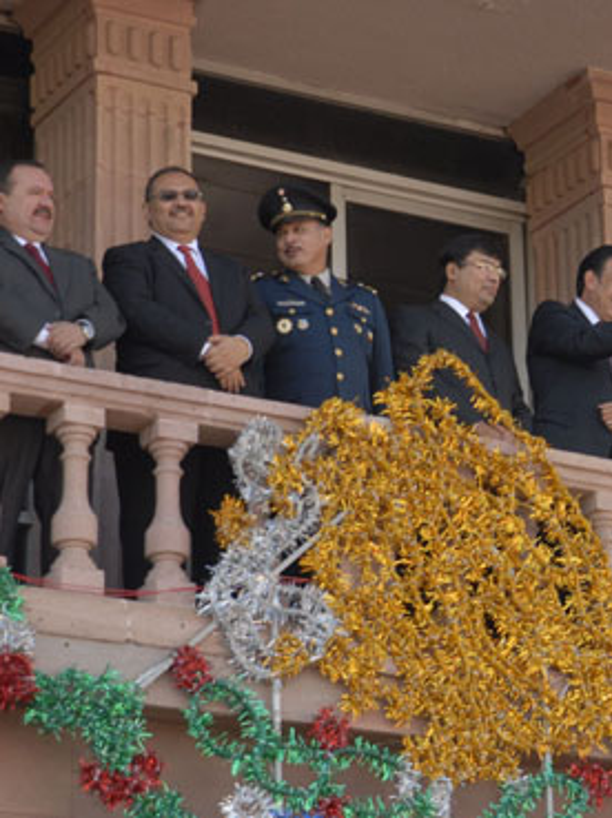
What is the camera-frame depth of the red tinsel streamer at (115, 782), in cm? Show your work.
Edge pixels: (79, 783), (161, 772)
Actual size across the line of sight ≈ 25.3 cm
Size in pixels = sqrt((161 - 79)^2 + (783 - 772)^2) = 83 px
Focal length ≈ 2800 px
Depth = focal length * actual size / size in pixels = 2800 * 25.3 / 83 = 853.5 cm
